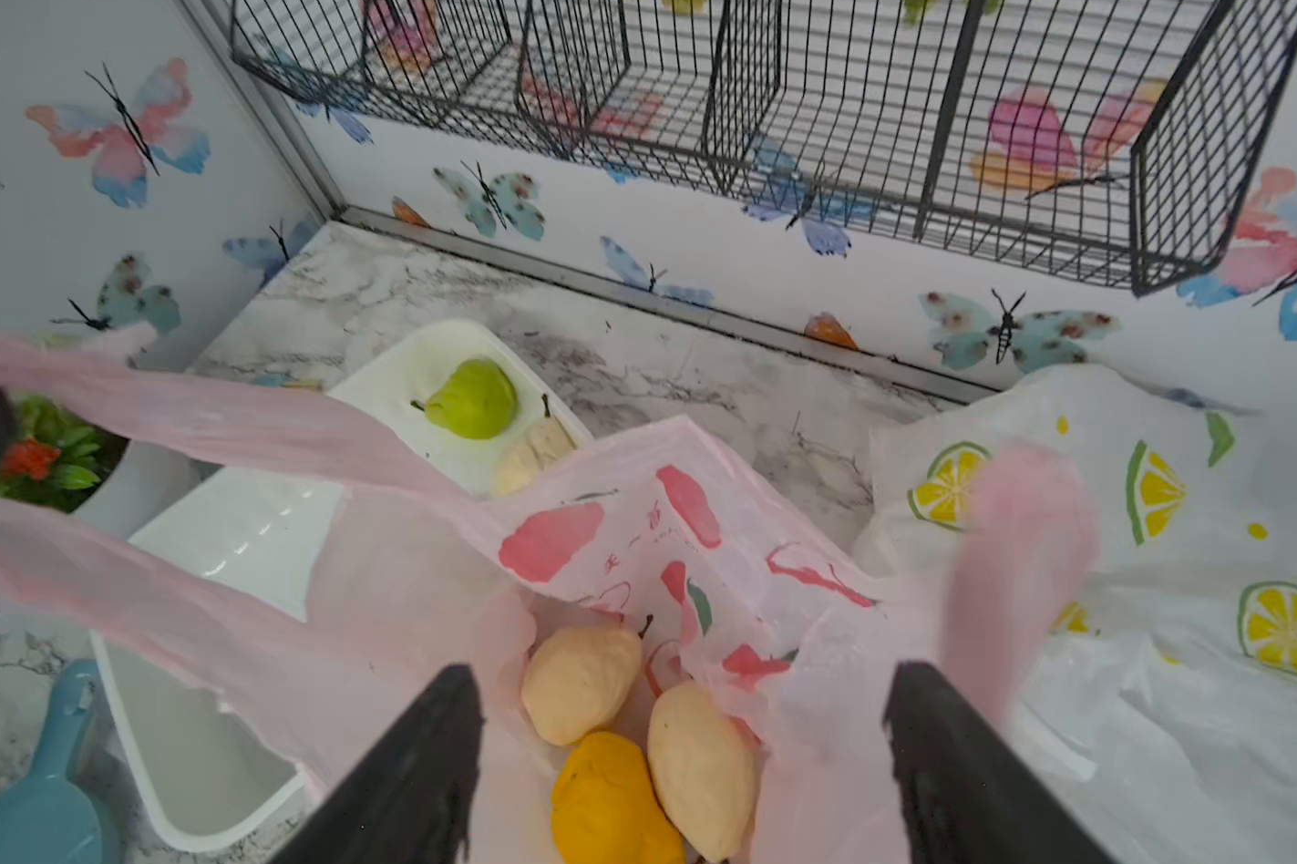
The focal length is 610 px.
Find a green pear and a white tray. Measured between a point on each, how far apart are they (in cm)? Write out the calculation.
Green pear: pixel (473, 406), depth ≈ 54.7 cm
White tray: pixel (241, 531), depth ≈ 53.0 cm
Offset across the image ≈ 22.0 cm
Depth offset = 54.7 − 53.0 = 1.7 cm
Straight-line distance = √(offset across the image² + depth offset²) = √(22.0² + 1.7²) = 22.1 cm
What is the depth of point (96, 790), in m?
0.446
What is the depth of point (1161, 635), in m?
0.378
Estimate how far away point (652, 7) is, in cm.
43.8
